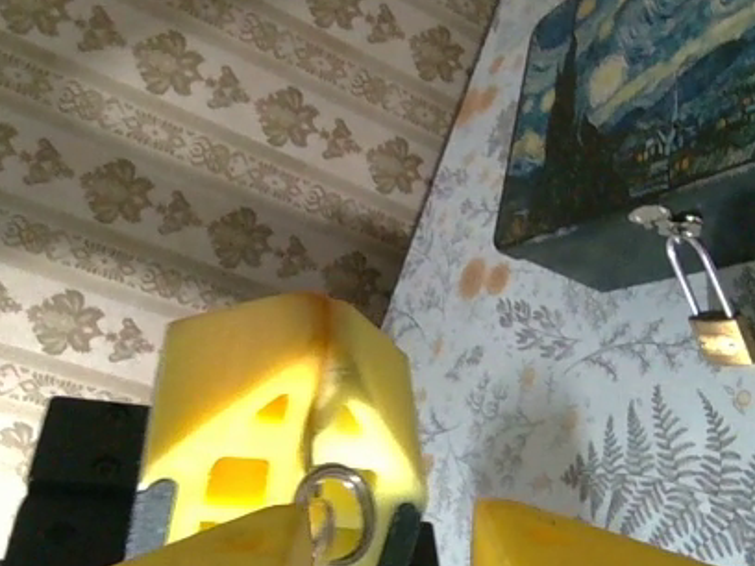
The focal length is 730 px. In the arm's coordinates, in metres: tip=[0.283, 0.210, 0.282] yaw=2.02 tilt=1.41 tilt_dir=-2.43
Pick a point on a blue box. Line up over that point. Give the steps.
Blue box: at (730, 39)
Going straight down, the gripper lands: right of the image
Error right in the image: about 0.032 m (measured in the arm's xy plane; from this camera angle, the point appears left of the landing spot)
Error up in the image: about 0.265 m
Image right, in the arm's axes = (cos(yaw), sin(yaw)) = (cos(2.02), sin(2.02)) = (-0.434, 0.901)
Image up, in the arm's axes = (-sin(yaw), cos(yaw)) = (-0.901, -0.434)
Move = error right * image right + error up * image up = 0.032 * (-0.434, 0.901) + 0.265 * (-0.901, -0.434) = (-0.253, -0.086) m
Goal = tip + move = (0.283, 0.210) + (-0.253, -0.086) = (0.030, 0.124) m
Distance to move = sqrt((-0.253)^2 + (-0.086)^2) = 0.267 m
Lined up before the move (within 0.02 m)? 0.267 >= 0.02, so no
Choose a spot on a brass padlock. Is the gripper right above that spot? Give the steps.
Brass padlock: at (717, 333)
Going straight down, the gripper lands: right of the image
Error right in the image: about -0.069 m
Error up in the image: about 0.193 m
Image right, in the arm's axes = (cos(yaw), sin(yaw)) = (cos(2.02), sin(2.02)) = (-0.434, 0.901)
Image up, in the arm's axes = (-sin(yaw), cos(yaw)) = (-0.901, -0.434)
Move = error right * image right + error up * image up = -0.069 * (-0.434, 0.901) + 0.193 * (-0.901, -0.434) = (-0.144, -0.146) m
Goal = tip + move = (0.283, 0.210) + (-0.144, -0.146) = (0.139, 0.064) m
Distance to move = sqrt((-0.144)^2 + (-0.146)^2) = 0.205 m
Lined up (within 0.02 m)? 0.205 >= 0.02, so no
